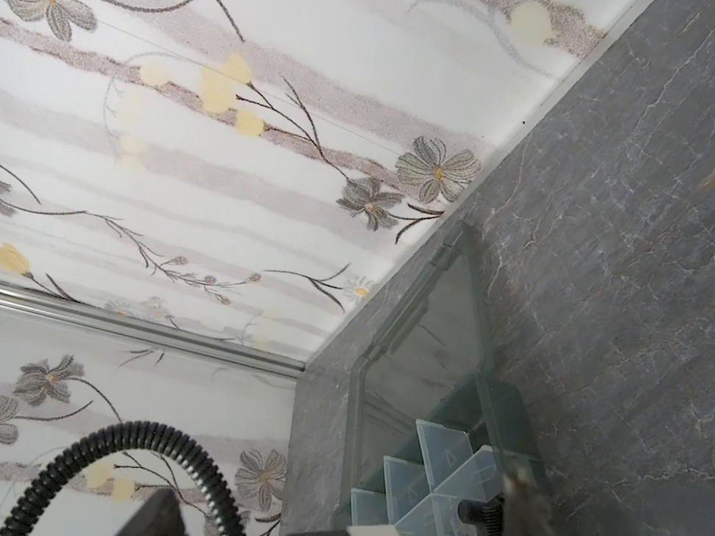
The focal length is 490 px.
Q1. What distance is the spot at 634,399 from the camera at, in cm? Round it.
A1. 34 centimetres

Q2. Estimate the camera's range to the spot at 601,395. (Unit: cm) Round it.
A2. 36 centimetres

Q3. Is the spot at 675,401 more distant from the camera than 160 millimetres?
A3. yes

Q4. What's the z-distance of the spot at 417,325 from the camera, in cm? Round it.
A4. 62 centimetres

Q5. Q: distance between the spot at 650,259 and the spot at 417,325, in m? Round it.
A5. 0.31 metres

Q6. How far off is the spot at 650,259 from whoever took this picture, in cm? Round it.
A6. 35 centimetres

